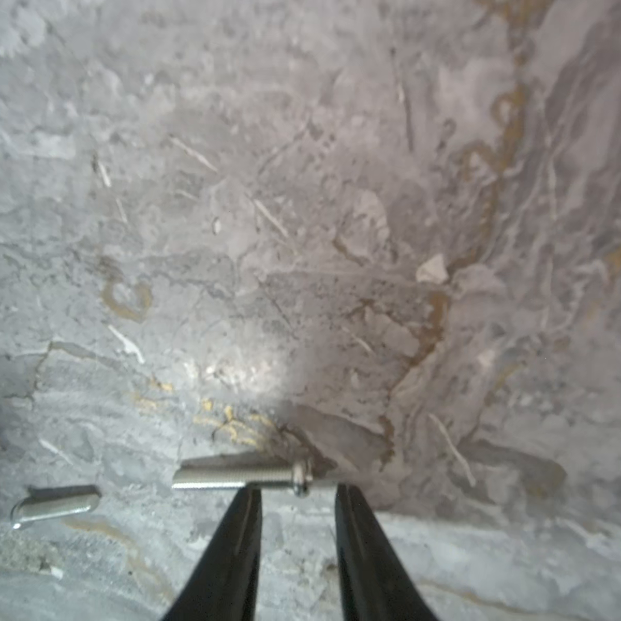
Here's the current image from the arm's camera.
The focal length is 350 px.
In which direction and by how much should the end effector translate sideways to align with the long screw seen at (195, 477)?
About 1.3 in left.
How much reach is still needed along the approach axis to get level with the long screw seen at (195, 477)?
Roughly 0.4 in.
